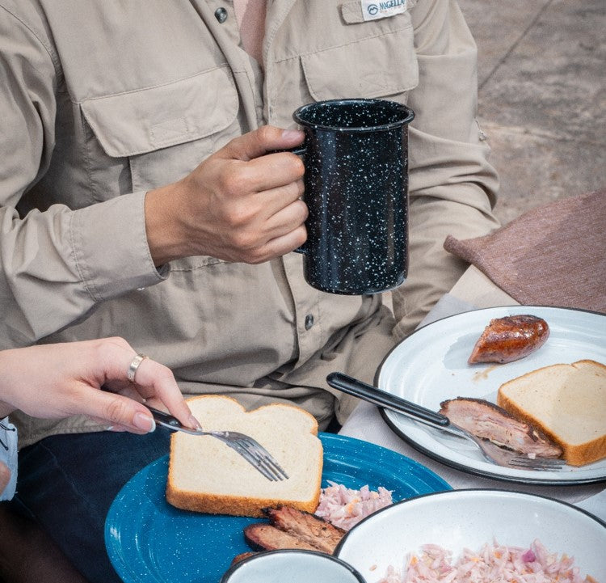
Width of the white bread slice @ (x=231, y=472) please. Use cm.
11.2 centimetres
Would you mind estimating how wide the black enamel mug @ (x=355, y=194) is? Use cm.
7.3 centimetres
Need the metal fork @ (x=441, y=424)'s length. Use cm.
18.2 centimetres
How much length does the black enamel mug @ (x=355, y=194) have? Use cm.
13.8 centimetres
